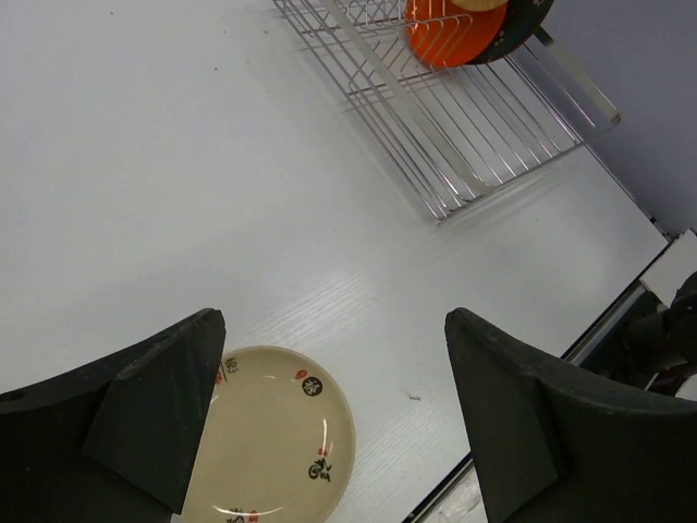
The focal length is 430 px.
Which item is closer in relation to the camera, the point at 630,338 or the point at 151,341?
the point at 151,341

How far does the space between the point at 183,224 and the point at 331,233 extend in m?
0.148

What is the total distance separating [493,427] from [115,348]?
0.326m

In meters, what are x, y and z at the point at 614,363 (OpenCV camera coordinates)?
(0.318, 0.115, 0.510)

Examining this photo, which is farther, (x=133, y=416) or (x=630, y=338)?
(x=630, y=338)

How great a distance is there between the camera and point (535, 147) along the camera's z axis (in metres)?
0.645

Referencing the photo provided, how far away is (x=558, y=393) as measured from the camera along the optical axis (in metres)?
0.072

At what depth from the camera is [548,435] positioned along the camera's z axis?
0.244ft

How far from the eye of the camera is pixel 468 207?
1.774 ft

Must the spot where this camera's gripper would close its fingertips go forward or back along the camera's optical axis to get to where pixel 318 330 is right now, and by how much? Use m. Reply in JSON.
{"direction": "forward", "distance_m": 0.255}

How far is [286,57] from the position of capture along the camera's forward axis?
0.542m

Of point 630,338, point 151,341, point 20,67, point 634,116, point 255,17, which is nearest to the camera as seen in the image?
point 151,341

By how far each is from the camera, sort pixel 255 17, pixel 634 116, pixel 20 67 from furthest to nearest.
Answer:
pixel 634 116 → pixel 255 17 → pixel 20 67

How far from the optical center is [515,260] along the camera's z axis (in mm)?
533

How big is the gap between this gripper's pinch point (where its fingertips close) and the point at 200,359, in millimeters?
47

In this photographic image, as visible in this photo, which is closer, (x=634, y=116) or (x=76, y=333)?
(x=76, y=333)

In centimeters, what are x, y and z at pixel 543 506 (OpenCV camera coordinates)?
(3.6, 4.4, 7.9)

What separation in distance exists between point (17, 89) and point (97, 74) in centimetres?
7.2

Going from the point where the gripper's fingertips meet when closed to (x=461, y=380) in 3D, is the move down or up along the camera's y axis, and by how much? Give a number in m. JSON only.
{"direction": "down", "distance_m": 0.019}

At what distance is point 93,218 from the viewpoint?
1.232 ft

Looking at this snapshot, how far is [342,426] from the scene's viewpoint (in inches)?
14.48

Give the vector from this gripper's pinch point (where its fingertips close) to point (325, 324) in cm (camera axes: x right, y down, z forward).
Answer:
(-2.0, 3.8, 26.1)

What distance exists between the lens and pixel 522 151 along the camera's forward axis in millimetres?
630

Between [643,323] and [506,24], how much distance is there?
1.352 ft

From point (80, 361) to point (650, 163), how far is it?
82.9 cm

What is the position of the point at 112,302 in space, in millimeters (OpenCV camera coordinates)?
(-199, 29, 352)

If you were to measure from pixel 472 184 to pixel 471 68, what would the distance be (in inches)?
13.93
